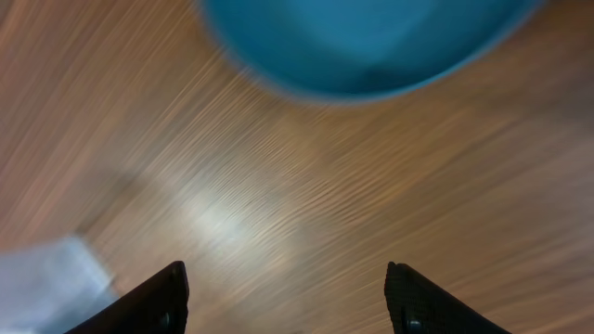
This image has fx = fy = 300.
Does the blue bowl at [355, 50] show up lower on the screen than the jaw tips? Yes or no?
no
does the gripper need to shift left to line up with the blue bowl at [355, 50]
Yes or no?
no
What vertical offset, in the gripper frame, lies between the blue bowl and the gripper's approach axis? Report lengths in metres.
up by 0.058 meters
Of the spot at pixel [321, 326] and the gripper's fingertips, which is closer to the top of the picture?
the gripper's fingertips
